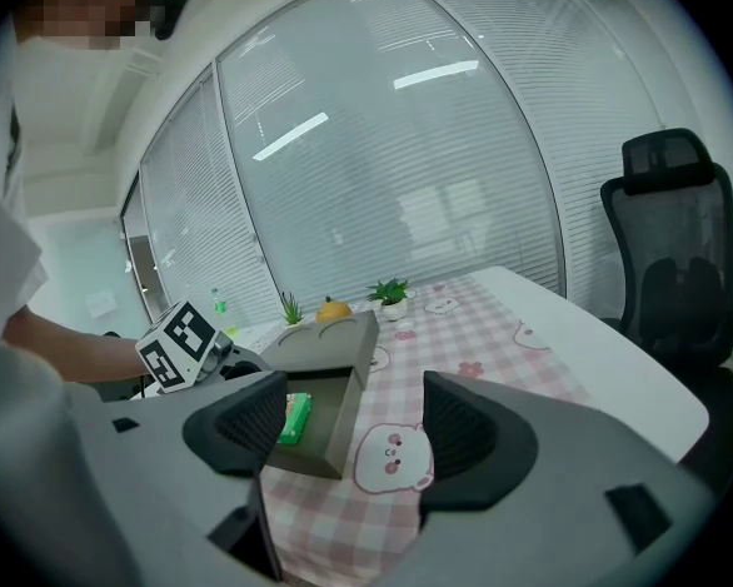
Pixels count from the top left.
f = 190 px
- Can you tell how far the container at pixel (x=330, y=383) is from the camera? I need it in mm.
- Roughly 287 mm.
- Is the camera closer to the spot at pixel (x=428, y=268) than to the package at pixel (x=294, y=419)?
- Nope
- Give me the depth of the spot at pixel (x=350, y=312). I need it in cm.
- 50.7 cm or so.
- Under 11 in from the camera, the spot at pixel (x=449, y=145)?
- Nope
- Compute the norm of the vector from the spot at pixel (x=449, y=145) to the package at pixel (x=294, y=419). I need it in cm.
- About 75.4 cm, straight-line.
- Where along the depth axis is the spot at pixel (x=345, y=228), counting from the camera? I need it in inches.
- Somewhere near 24.3 in.
